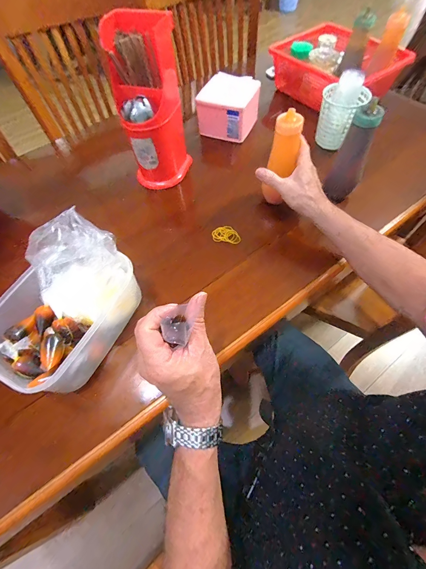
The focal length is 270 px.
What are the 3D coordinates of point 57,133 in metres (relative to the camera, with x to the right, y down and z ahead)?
(-0.500, -0.484, 0.851)

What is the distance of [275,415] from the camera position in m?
0.420

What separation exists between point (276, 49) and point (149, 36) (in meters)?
0.399

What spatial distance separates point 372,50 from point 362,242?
61.6cm

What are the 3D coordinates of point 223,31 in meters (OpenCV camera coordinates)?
(0.032, -0.797, 0.836)

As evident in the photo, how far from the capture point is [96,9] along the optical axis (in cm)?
68.6

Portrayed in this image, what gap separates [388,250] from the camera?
40.3 centimetres

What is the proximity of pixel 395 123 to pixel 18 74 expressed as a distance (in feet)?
3.475

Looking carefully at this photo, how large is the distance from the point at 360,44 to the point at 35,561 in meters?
1.778

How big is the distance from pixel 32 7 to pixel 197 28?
0.439m

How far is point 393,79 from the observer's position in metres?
0.664

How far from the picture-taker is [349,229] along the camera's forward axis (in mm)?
431

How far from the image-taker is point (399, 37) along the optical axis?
60.7 centimetres

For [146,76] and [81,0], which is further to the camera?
[81,0]

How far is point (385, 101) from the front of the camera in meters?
0.712

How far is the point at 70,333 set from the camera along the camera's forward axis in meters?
0.399

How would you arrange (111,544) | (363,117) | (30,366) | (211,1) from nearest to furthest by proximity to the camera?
(30,366), (363,117), (211,1), (111,544)

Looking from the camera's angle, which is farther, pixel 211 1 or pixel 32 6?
pixel 211 1

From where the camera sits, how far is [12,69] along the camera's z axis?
72.3 cm

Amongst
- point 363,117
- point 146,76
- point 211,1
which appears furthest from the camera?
point 211,1

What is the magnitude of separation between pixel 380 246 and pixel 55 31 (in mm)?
970

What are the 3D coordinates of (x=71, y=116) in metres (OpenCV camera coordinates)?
(-0.456, -0.541, 0.854)

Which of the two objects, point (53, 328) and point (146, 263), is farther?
point (146, 263)
